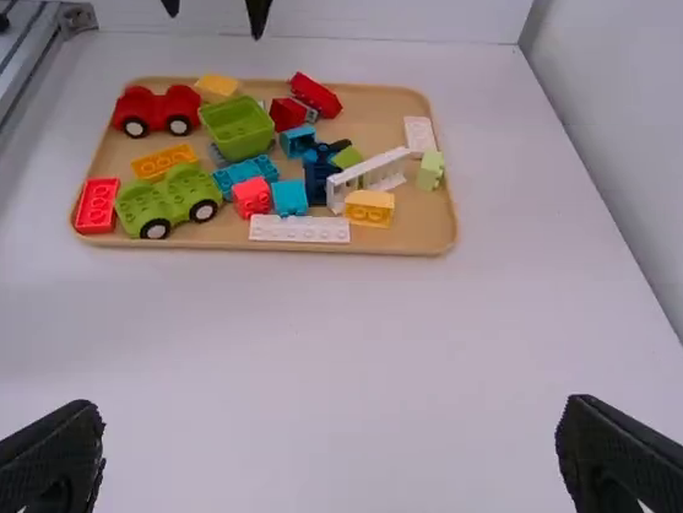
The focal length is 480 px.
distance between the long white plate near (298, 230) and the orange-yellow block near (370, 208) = 7.4 cm.
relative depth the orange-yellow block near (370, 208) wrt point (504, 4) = -22.1 cm.
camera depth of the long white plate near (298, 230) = 46.2 cm.
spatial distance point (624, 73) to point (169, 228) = 52.9 cm.
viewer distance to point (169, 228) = 44.9 cm.
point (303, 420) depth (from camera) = 36.7 cm.
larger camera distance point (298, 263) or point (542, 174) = Point (542, 174).
